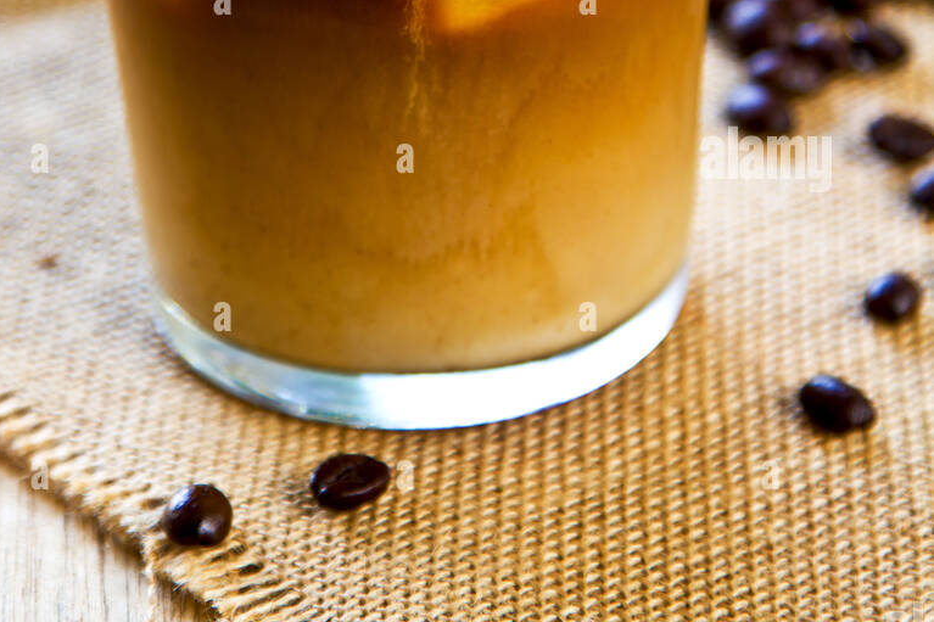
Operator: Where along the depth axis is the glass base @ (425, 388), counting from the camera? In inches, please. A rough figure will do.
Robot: 15 in.
